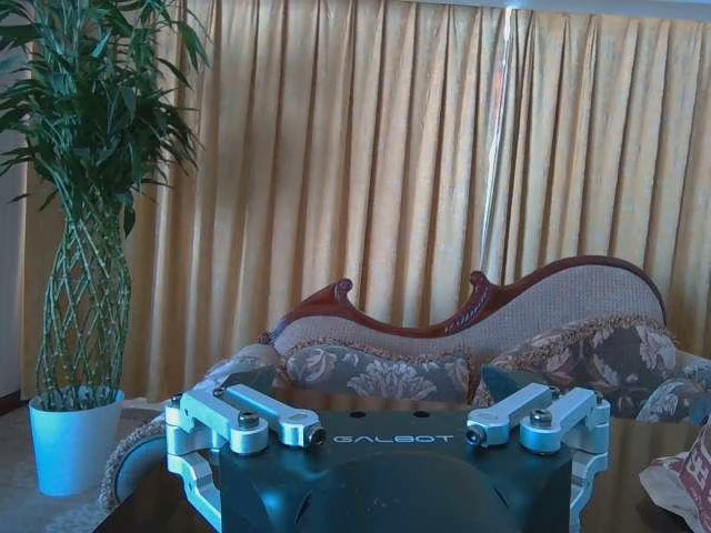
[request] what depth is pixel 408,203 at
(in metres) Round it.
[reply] ~2.36 metres
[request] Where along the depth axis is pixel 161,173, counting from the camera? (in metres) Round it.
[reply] ~2.24 metres
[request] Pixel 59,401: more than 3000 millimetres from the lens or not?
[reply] no
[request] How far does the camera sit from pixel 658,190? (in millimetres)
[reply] ~2351 millimetres
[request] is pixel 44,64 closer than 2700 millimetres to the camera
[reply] yes
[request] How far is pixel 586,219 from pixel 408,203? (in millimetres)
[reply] ~979 millimetres
